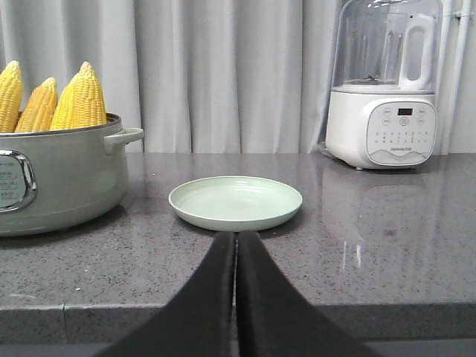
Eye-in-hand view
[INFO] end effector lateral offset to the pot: left by 0.20 m
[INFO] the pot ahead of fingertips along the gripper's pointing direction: 0.31 m
